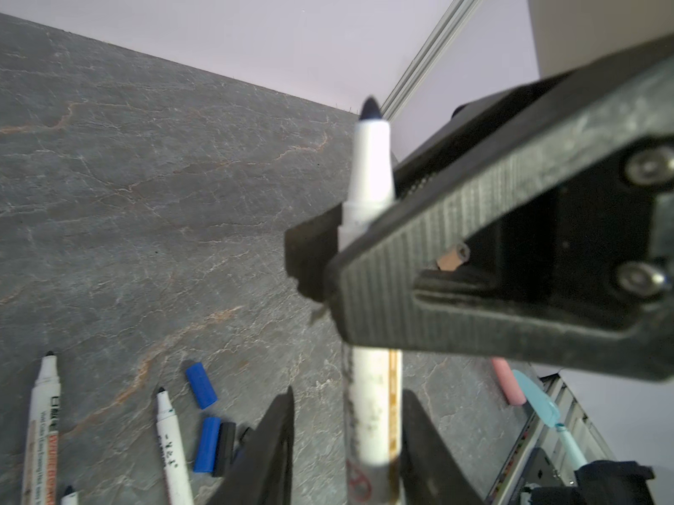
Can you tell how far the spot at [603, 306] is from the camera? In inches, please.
The depth is 2.5 in.
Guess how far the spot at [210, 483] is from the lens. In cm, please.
22.1 cm from the camera.
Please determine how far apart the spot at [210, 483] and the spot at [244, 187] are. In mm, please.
roughly 304 mm
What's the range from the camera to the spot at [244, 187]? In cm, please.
I'd estimate 39.3 cm.
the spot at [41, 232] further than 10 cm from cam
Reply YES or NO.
YES
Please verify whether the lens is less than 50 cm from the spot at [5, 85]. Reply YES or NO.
YES
